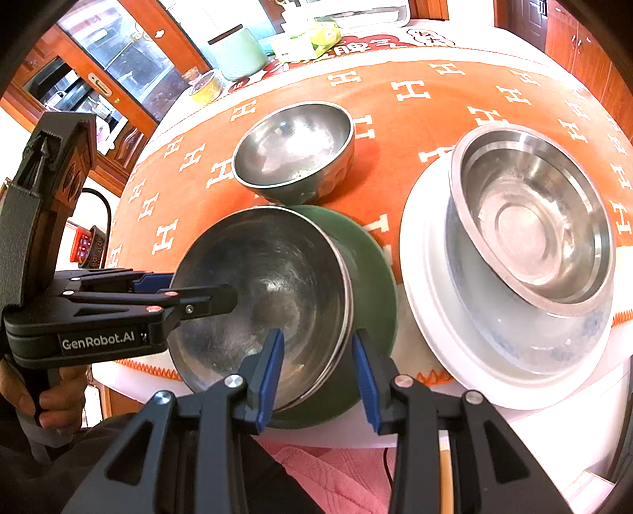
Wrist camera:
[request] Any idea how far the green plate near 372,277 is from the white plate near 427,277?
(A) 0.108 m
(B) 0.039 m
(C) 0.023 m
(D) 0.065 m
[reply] B
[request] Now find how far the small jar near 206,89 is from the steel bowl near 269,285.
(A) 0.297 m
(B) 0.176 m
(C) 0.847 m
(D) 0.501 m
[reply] D
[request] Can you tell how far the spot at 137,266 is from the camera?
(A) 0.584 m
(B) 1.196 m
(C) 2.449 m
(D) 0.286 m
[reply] D
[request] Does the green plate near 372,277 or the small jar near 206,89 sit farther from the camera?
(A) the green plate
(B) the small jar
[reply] B
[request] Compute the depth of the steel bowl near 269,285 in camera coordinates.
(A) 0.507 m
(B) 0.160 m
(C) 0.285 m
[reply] B
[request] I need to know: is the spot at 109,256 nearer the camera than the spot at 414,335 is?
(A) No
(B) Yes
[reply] A
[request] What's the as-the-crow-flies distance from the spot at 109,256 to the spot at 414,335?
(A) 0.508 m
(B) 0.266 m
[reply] A
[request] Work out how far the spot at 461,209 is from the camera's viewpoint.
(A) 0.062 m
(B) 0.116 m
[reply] B
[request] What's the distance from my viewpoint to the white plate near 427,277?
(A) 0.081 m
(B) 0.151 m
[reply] B
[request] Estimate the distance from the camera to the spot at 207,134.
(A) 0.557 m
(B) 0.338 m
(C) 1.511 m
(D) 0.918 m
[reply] B
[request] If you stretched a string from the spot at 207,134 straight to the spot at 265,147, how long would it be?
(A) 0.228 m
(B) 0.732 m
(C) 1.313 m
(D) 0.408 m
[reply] A
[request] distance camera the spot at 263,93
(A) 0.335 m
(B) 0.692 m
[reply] A
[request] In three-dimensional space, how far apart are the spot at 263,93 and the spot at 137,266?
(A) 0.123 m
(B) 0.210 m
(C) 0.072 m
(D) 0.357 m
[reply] D
